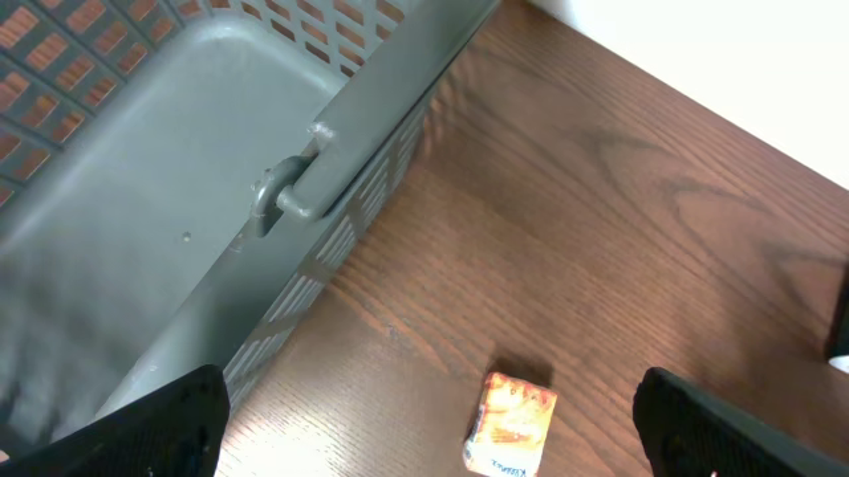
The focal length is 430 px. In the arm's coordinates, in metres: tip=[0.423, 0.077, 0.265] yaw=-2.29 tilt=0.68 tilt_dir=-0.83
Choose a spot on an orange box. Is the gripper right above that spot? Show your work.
Orange box: at (506, 443)
Where the gripper would land: (398, 351)
Error right in the picture ≈ 0.081 m
Error up in the picture ≈ -0.067 m
Picture right, in the arm's axes = (cos(yaw), sin(yaw)) = (cos(-2.29), sin(-2.29)) = (-0.659, -0.752)
Picture up, in the arm's axes = (-sin(yaw), cos(yaw)) = (0.752, -0.659)
Move = error right · picture right + error up · picture up = 0.081 · (-0.659, -0.752) + (-0.067) · (0.752, -0.659) = (-0.104, -0.017) m
Goal = tip + move = (0.423, 0.077) + (-0.104, -0.017) = (0.319, 0.060) m
Distance to move = √((-0.104)² + (-0.017)²) = 0.105 m
Lined up (within 0.02 m)? 0.105 ≥ 0.02, so no
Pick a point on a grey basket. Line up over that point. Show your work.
Grey basket: at (175, 249)
Where the gripper would land: (398, 351)
Error right in the picture ≈ -0.188 m
Error up in the picture ≈ 0.081 m
Picture right, in the arm's axes = (cos(yaw), sin(yaw)) = (cos(-2.29), sin(-2.29)) = (-0.659, -0.752)
Picture up, in the arm's axes = (-sin(yaw), cos(yaw)) = (0.752, -0.659)
Move = error right · picture right + error up · picture up = -0.188 · (-0.659, -0.752) + 0.081 · (0.752, -0.659) = (0.185, 0.088) m
Goal = tip + move = (0.423, 0.077) + (0.185, 0.088) = (0.608, 0.165) m
Distance to move = √(0.185² + 0.088²) = 0.205 m
Lined up before moving (within 0.02 m)? 0.205 ≥ 0.02, so no
